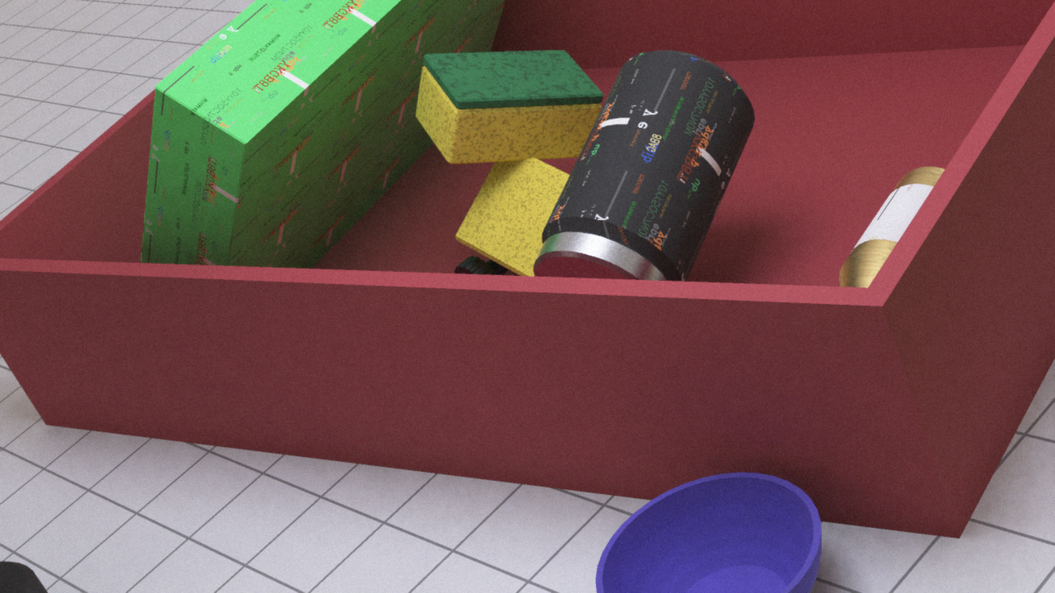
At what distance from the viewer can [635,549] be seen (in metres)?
0.774

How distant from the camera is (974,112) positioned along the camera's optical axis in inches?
39.74

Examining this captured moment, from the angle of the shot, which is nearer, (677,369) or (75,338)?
(677,369)

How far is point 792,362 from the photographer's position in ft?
2.400

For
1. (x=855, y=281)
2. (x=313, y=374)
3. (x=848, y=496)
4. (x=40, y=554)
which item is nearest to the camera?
(x=848, y=496)

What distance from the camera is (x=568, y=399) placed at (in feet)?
2.704

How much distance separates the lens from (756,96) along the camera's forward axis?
3.673 ft

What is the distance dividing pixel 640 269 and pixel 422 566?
173mm

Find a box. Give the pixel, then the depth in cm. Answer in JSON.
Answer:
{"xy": [294, 126], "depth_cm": 97.9}

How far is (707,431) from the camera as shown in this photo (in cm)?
78.7

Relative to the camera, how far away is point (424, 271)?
109.3 cm

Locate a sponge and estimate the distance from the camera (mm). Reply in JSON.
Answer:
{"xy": [507, 105], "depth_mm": 968}

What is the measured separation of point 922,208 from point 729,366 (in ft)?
0.331

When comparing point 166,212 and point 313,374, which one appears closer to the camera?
point 313,374

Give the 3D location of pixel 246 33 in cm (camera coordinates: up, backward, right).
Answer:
(14.1, -97.6, -15.0)

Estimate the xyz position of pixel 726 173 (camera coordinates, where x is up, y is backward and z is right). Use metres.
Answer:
(0.061, -0.907, 0.099)

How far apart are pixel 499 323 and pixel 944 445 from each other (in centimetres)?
20.4

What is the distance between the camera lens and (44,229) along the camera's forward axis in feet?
3.603

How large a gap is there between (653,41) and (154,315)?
15.84 inches
